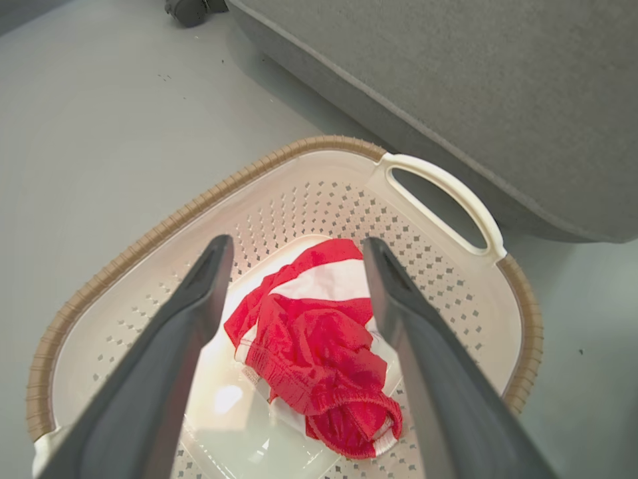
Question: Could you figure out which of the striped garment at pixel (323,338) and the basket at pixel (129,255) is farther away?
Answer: The striped garment is further away.

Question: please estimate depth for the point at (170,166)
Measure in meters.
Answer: Somewhere near 0.397 m.

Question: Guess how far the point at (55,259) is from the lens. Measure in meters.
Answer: Estimated at 0.332 m.

